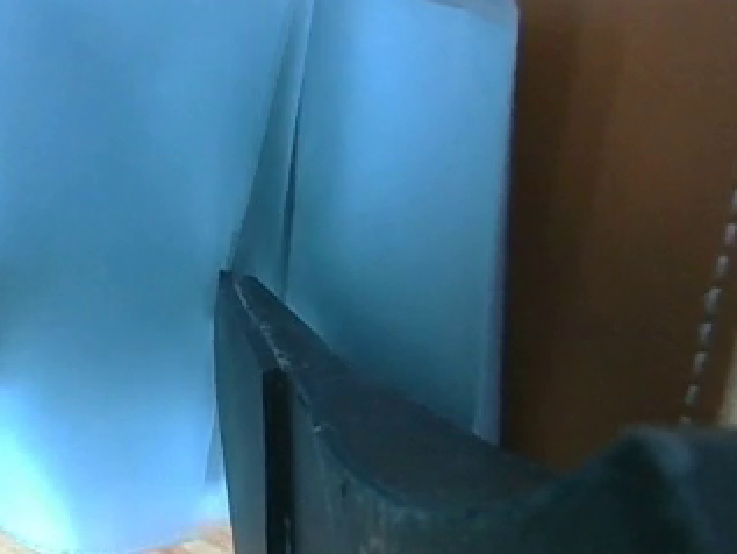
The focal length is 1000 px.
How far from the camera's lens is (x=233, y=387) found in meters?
0.121

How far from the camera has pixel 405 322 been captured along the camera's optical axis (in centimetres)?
13.7

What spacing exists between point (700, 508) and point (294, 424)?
0.183 feet

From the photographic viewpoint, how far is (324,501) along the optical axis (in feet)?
0.242

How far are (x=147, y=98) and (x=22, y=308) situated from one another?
3.6 cm

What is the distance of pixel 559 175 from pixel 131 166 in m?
0.058

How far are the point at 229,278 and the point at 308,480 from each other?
2.57 inches

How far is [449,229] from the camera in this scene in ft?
0.429

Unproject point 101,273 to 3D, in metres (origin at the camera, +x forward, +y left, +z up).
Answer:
(0.141, 0.038, 0.000)

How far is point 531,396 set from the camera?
0.156m

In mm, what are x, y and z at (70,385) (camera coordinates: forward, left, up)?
(146, 44, -17)

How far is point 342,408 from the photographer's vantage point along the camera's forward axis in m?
0.093

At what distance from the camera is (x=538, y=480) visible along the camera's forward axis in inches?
3.12

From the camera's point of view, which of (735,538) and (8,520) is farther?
(8,520)

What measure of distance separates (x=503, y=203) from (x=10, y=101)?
0.214 ft

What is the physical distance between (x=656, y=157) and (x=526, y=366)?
0.113 feet

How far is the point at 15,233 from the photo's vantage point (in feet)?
0.444

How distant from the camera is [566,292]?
0.149 meters

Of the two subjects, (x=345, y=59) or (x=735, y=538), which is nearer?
(x=735, y=538)

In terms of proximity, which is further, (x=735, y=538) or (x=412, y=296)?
(x=412, y=296)

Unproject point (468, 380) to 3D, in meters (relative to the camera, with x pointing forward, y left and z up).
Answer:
(0.134, -0.012, -0.013)
